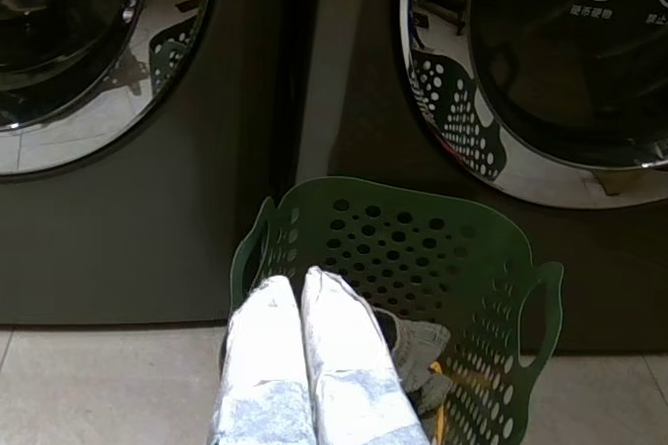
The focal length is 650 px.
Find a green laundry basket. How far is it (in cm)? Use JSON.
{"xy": [434, 257], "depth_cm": 82.9}
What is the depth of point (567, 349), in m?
1.016
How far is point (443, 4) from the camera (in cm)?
62.5
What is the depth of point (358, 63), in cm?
68.5
